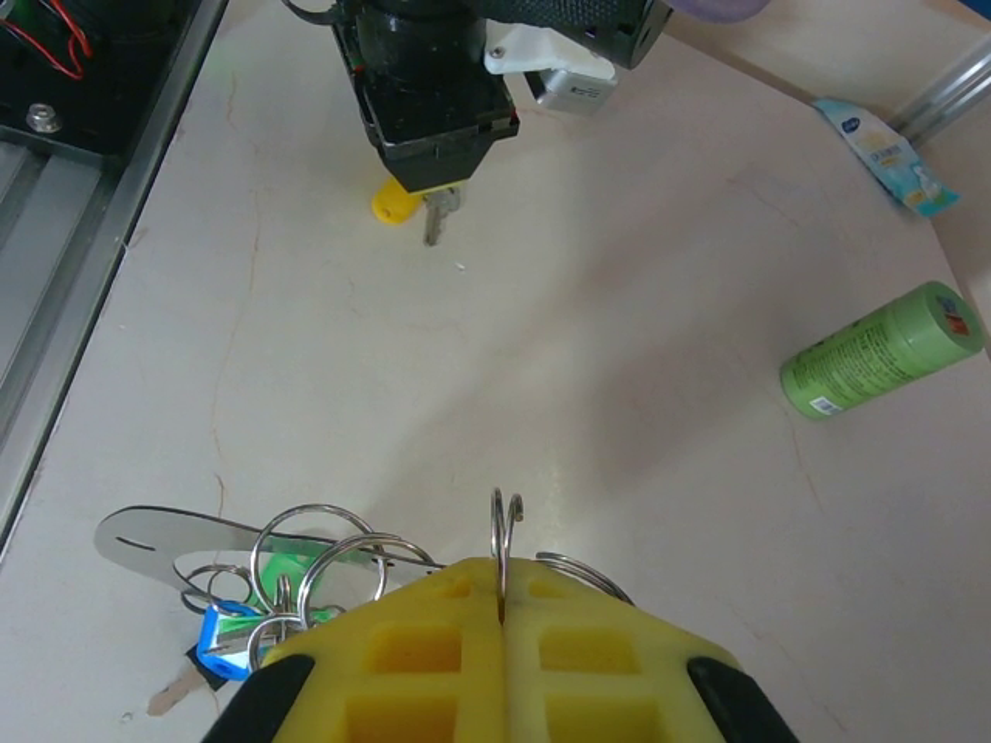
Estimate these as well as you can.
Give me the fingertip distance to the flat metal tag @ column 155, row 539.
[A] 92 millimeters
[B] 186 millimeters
[B]
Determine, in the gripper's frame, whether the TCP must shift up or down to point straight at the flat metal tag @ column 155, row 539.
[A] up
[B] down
[B]
